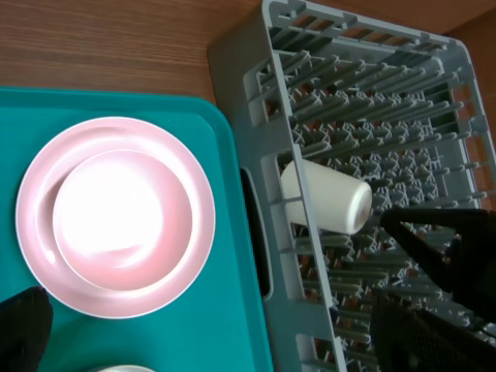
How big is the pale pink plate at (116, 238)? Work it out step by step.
True size ≈ 18.1 cm
Edge pixels: (115, 117), (115, 317)
Size in the image = 317 − 117 = 200 px
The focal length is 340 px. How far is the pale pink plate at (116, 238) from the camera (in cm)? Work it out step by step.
Depth = focal length × true size ÷ size in the image = 340 × 18.1 ÷ 200 = 30.8 cm
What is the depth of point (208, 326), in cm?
35.6
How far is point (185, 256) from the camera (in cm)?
34.1
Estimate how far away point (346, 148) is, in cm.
47.3
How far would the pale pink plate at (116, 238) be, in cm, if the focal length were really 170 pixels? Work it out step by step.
Depth = focal length × true size ÷ size in the image = 170 × 18.1 ÷ 200 = 15.4 cm
